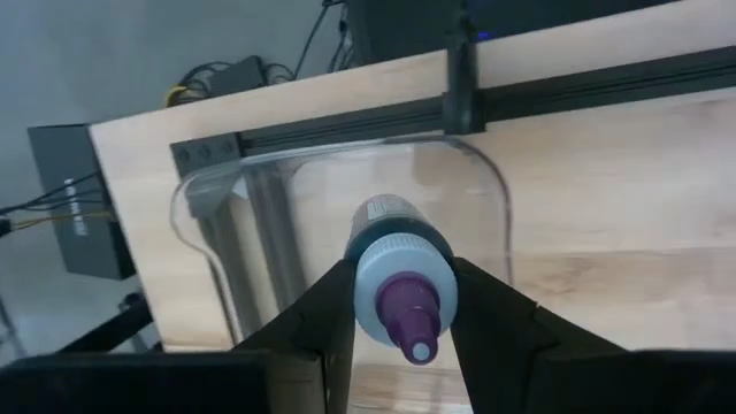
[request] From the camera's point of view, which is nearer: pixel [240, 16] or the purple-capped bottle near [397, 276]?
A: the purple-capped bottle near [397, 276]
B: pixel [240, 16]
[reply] A
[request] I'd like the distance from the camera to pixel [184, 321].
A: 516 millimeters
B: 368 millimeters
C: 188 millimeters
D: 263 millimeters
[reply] B
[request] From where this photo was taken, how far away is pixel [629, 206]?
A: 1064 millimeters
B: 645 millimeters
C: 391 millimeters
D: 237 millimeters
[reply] D
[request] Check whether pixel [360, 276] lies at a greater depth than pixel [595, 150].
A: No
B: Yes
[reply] A
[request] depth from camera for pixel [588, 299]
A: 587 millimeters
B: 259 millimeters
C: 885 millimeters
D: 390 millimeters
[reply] B
